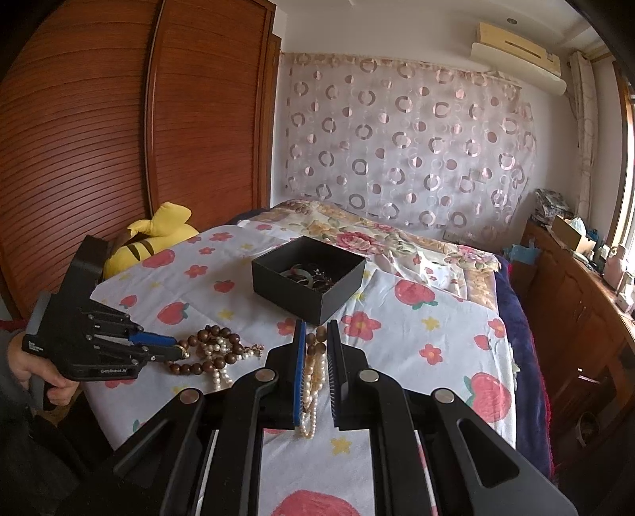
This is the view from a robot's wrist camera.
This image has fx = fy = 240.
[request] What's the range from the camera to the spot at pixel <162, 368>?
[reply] 9.1 in, roughly.
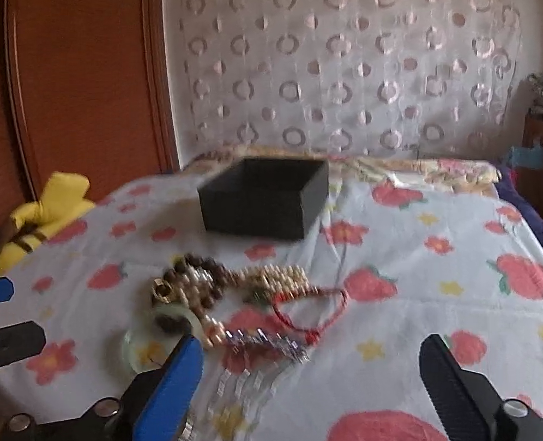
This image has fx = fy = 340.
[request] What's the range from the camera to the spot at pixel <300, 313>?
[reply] 10.5 in, roughly.
